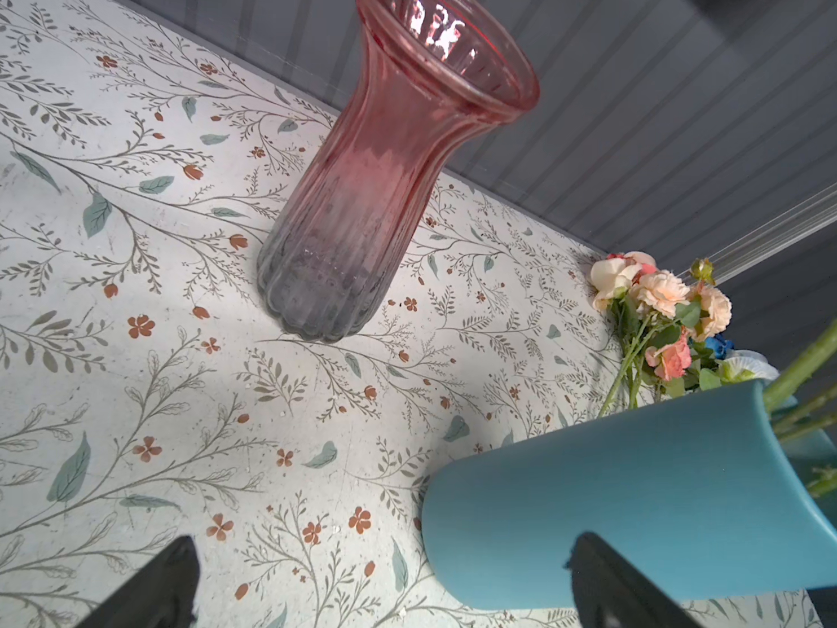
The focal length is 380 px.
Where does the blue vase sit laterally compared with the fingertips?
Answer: right 11.4 cm
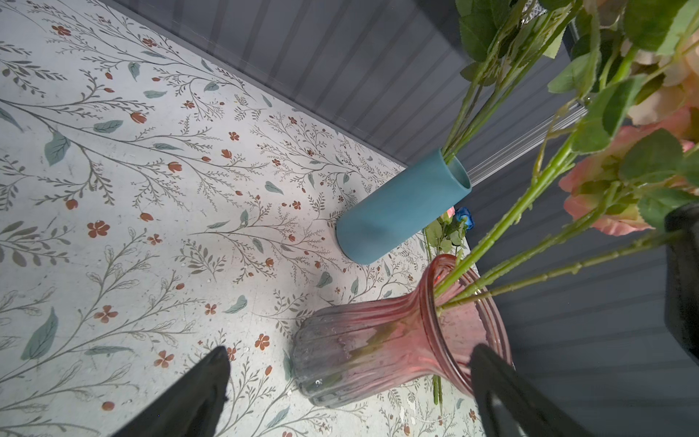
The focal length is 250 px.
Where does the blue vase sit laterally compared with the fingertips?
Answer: right 7.4 cm
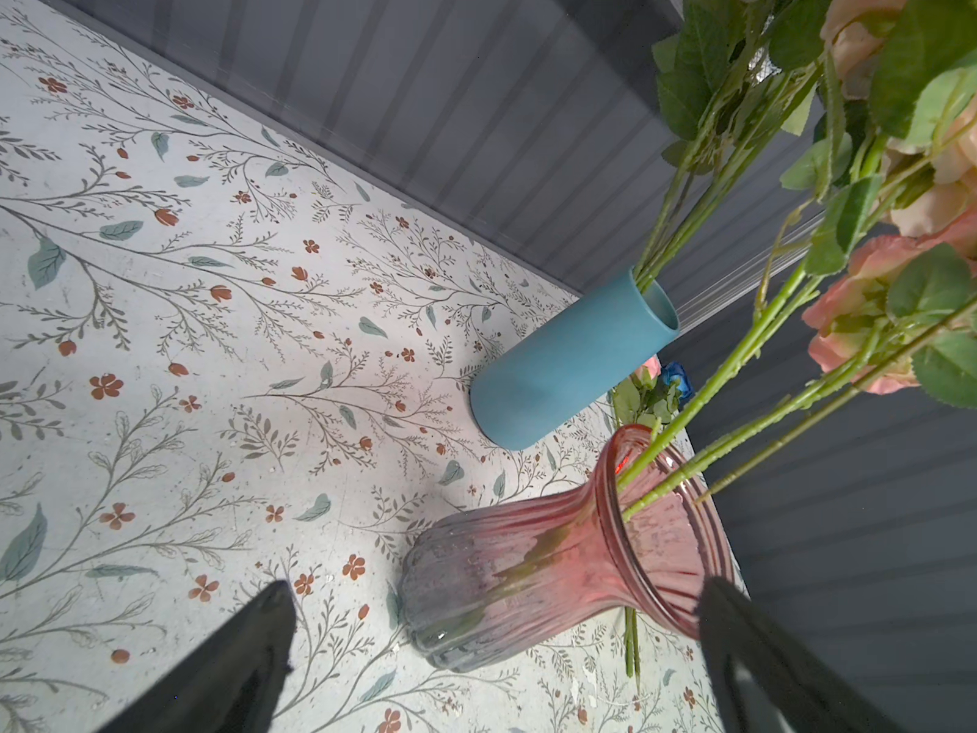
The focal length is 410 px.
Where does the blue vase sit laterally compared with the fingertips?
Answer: right 6.8 cm
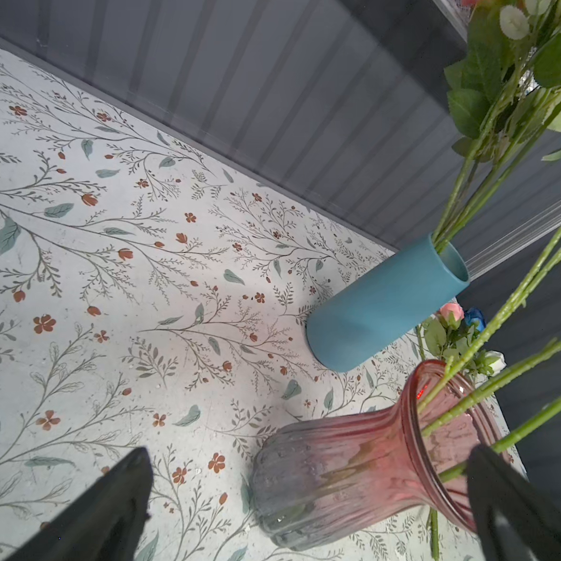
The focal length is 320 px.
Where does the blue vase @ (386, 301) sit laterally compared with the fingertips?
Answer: right 9.1 cm
